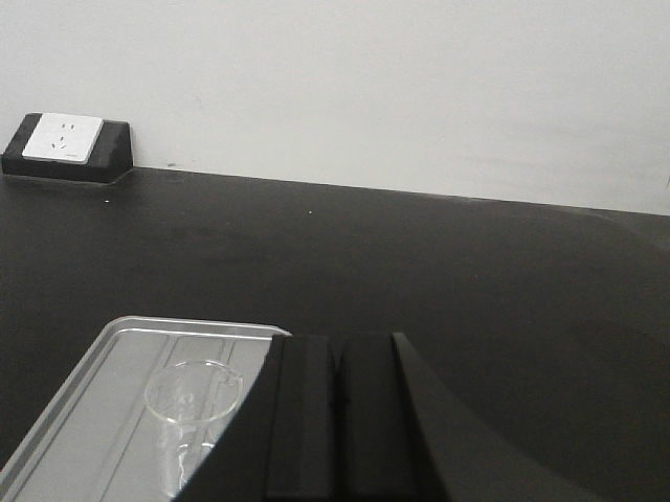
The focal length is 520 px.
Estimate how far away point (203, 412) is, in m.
0.340
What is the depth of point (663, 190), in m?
0.813
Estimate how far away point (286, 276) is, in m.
0.528
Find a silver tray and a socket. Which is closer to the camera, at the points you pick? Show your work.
Silver tray: at (85, 452), depth: about 30.3 cm
Socket: at (64, 138), depth: about 73.7 cm
Compare the depths: 30.3 < 73.7
Closer: silver tray
